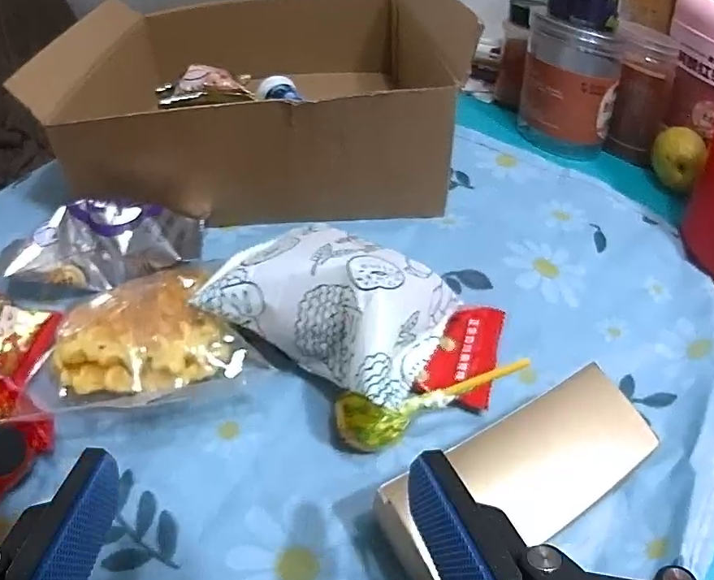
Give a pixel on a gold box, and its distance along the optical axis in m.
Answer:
[543, 457], 0.154 m

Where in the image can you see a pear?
(677,156)

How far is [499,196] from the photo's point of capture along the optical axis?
324 millimetres

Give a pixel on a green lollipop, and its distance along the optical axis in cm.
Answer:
(373, 416), 18.1 cm

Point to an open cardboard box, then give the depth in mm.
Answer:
(259, 156), 259 mm

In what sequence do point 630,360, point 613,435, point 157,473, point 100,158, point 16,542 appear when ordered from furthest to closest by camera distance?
point 100,158 → point 630,360 → point 157,473 → point 613,435 → point 16,542

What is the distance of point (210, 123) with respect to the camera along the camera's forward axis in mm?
238

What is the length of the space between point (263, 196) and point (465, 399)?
6.26 inches

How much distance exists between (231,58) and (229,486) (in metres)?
0.40

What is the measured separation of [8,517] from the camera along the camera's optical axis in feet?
0.50

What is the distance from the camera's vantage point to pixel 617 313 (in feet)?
0.82

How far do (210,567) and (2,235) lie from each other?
0.27 m

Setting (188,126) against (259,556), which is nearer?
(259,556)

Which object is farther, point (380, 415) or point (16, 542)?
point (380, 415)

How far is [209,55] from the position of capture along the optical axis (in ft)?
1.40

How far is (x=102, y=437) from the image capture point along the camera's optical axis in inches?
7.39

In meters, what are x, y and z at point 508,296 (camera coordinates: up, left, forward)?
(-0.002, -0.080, 0.254)

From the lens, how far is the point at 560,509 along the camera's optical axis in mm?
141

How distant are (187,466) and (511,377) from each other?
0.14 m

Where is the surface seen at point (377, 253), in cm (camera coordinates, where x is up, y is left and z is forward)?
(1.5, -0.8, 20.1)

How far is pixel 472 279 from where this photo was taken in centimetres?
26.1
